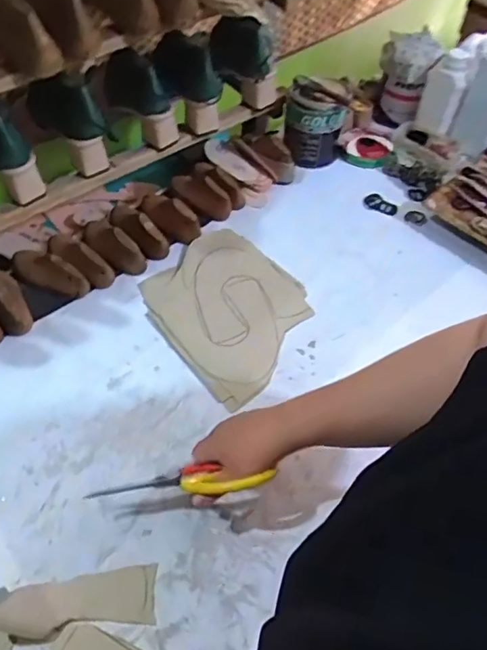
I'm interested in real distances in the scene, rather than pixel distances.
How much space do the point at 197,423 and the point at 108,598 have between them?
8.85 inches

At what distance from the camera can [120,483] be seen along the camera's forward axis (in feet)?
2.181

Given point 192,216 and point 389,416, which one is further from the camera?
point 192,216

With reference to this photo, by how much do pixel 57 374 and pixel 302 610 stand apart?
49.8 cm

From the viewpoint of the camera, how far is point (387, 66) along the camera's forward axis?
1024 mm

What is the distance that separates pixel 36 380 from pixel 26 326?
8.5 centimetres

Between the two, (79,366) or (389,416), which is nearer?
(389,416)

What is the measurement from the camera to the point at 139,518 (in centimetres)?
63.9

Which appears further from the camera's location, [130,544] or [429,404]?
[130,544]

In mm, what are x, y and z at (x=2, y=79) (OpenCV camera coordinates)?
(-297, -303, 653)

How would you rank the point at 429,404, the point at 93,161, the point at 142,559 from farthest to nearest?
the point at 93,161
the point at 142,559
the point at 429,404

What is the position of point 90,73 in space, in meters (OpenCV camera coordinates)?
(-0.285, -0.468, 0.991)

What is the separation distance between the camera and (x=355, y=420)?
0.536 meters

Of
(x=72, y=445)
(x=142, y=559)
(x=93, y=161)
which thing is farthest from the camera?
(x=93, y=161)

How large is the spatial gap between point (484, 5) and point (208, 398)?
108.3 centimetres

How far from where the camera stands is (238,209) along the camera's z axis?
94.9cm

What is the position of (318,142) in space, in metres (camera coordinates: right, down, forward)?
(0.137, -0.333, 0.985)

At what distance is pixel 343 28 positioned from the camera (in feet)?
4.752

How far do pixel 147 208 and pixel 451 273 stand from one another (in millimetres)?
514

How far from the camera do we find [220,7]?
732 mm

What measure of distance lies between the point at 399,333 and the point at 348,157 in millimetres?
399

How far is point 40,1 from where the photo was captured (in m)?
0.653

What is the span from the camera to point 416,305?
0.841m
